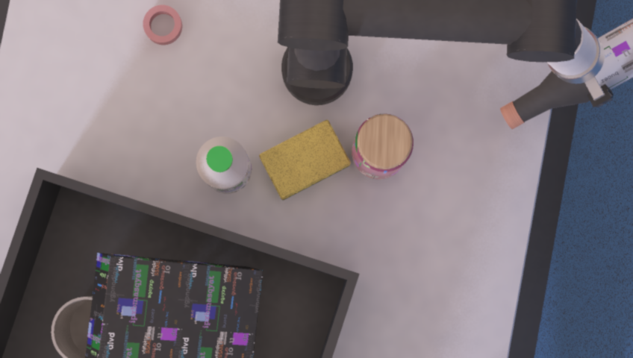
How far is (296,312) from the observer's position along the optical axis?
5.613 ft

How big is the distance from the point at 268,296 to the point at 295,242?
0.249ft

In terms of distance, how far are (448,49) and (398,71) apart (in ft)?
0.23

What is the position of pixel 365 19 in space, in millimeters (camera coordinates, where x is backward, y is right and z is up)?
(-1316, 47, 154)

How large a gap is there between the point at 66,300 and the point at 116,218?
12.1cm

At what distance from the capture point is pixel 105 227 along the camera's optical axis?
171.8cm

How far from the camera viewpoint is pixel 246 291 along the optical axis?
1607 millimetres

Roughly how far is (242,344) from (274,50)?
1.261 feet

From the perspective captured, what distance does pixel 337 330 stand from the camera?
1593 mm

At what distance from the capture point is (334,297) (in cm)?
171.2

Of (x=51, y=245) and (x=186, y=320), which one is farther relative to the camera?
(x=51, y=245)

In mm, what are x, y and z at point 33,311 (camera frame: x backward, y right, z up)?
(-1710, -355, -166)

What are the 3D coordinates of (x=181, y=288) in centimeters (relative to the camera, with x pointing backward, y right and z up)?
(-157.2, -15.6, -12.6)

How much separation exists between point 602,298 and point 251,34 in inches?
27.19

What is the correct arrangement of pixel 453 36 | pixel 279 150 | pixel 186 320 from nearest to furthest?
pixel 453 36 → pixel 186 320 → pixel 279 150

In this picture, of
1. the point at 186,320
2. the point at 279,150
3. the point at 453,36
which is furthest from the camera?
the point at 279,150

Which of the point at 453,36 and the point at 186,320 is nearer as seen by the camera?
the point at 453,36

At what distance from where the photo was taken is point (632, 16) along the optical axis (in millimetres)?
2203

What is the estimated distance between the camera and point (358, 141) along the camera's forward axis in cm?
158.3

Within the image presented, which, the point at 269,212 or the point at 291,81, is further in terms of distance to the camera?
the point at 269,212

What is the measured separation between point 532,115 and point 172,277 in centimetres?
47.0

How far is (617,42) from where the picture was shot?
1580 millimetres

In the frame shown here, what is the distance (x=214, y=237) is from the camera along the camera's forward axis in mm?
1717
